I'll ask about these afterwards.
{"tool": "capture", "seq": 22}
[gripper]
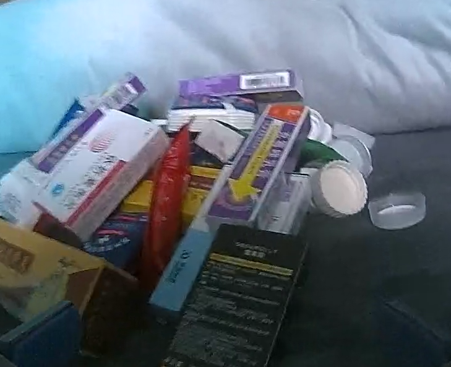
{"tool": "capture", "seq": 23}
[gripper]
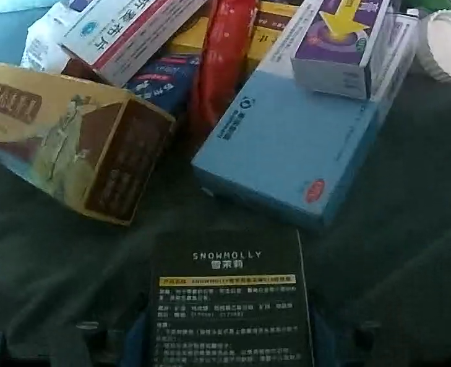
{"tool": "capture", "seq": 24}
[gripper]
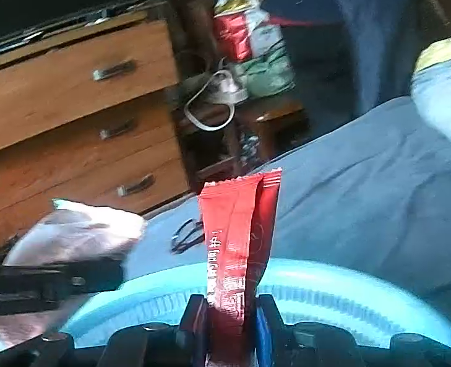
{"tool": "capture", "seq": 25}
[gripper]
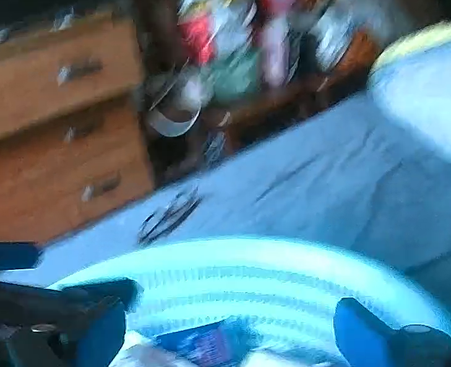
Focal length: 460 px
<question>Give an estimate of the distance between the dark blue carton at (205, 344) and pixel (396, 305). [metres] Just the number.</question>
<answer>0.173</answer>
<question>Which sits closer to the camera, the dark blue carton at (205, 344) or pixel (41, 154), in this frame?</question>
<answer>dark blue carton at (205, 344)</answer>
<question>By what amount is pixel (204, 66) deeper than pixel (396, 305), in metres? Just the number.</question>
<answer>1.340</answer>
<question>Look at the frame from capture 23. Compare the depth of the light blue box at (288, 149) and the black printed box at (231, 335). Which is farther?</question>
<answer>light blue box</answer>
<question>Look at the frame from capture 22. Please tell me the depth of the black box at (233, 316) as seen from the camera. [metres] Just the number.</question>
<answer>0.203</answer>
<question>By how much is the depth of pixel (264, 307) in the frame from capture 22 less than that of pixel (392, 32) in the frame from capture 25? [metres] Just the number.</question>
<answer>1.790</answer>
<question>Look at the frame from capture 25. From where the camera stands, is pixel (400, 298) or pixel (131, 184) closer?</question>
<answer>pixel (400, 298)</answer>
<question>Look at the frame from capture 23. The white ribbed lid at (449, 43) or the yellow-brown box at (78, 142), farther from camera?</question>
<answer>white ribbed lid</answer>
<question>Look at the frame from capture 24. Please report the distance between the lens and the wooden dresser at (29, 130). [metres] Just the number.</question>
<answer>1.165</answer>
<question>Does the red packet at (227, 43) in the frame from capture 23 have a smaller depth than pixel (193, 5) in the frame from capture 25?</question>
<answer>yep</answer>
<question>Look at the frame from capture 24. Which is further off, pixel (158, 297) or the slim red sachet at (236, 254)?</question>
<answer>pixel (158, 297)</answer>
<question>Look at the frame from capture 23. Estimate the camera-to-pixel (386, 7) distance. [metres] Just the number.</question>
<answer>0.167</answer>
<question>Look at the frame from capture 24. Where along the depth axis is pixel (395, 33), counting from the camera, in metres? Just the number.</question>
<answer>1.058</answer>
